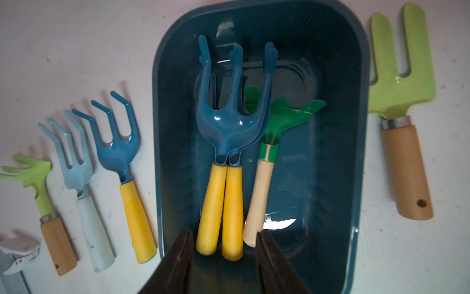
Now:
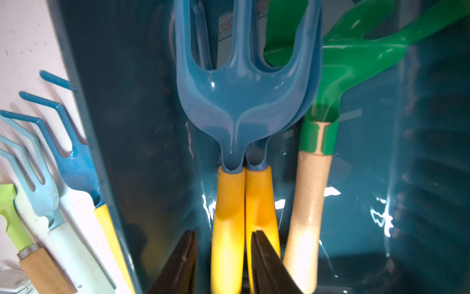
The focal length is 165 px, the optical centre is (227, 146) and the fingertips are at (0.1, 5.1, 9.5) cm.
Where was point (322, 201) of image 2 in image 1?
[268, 188]
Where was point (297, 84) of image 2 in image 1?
[258, 122]
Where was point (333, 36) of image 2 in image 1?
[276, 104]
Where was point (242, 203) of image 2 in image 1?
[224, 186]
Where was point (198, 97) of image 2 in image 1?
[207, 123]
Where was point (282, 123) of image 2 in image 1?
[249, 141]
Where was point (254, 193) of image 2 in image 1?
[231, 180]
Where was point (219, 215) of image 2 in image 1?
[209, 191]
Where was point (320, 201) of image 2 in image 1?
[266, 187]
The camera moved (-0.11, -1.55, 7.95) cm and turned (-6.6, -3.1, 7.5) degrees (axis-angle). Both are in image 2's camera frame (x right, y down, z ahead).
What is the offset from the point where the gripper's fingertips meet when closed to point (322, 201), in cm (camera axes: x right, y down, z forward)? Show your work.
In image 1: (268, 188)
Lens distortion: small
Corrected for the turn = (268, 188) rotated by (6.6, 3.1, -7.5) degrees = (281, 163)
Parallax in x = 281 − 322 = -41 px
Pixels from centre = 281 − 227 = 54 px
Depth = (focal length × move right − pixels from centre × move ahead) / parallax = (165 × (-0.11) − 54 × 7.95) / (-41) = (-18.15 − 429.3) / (-41) = -447.45 / (-41) = 10.9 cm
Right of the camera ≈ 6.3 cm
Down from the camera ≈ 3.4 cm
Offset = (right, down, depth) − fingertips = (6.3, 3.4, 10.9) − (0.1, 5.1, 9.5) = (6.2, -1.7, 1.4) cm
Between the fingers? no
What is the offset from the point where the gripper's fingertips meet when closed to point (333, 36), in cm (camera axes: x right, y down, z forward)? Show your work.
In image 1: (276, 104)
Lens distortion: small
Corrected for the turn = (276, 104) rotated by (6.6, 3.1, -7.5) degrees = (280, 75)
Parallax in x = 280 − 333 = -53 px
Pixels from centre = 280 − 227 = 53 px
Depth = (focal length × move right − pixels from centre × move ahead) / parallax = (165 × (-0.11) − 53 × 7.95) / (-53) = (-18.15 − 421.35) / (-53) = -439.5 / (-53) = 8.3 cm
Right of the camera ≈ 5.4 cm
Down from the camera ≈ -5.2 cm
Offset = (right, down, depth) − fingertips = (5.4, -5.2, 8.3) − (0.1, 5.1, 9.5) = (5.3, -10.3, -1.2) cm
Between the fingers? no
